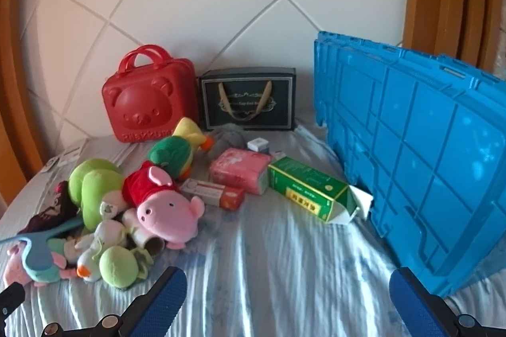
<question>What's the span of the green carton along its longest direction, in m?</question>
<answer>0.192m.</answer>
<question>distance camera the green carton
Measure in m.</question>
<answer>0.432m.</answer>
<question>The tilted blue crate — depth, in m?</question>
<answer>0.186m.</answer>
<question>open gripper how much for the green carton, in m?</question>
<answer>0.076m.</answer>
